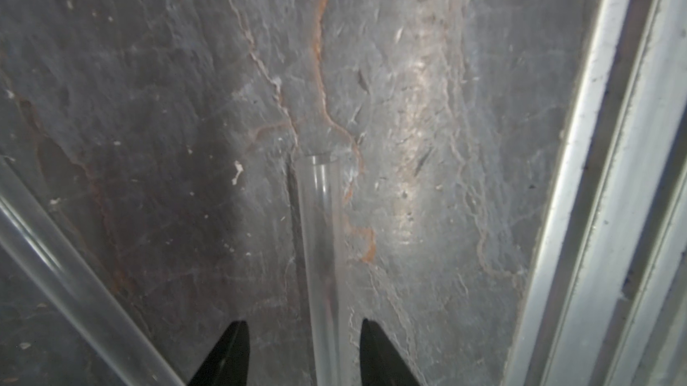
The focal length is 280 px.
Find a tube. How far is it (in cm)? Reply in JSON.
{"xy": [316, 169], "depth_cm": 10.0}
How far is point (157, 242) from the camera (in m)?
0.107
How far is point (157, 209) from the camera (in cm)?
10.4
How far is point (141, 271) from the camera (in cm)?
11.0
